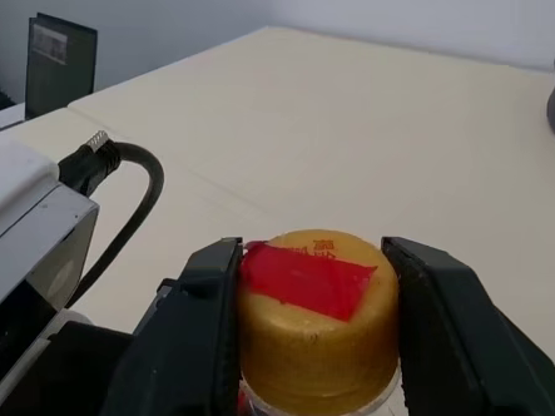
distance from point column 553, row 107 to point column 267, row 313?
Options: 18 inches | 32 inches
18 inches
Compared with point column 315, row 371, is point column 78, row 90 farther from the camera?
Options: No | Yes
Yes
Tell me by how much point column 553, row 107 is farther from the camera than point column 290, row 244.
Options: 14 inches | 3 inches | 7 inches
14 inches
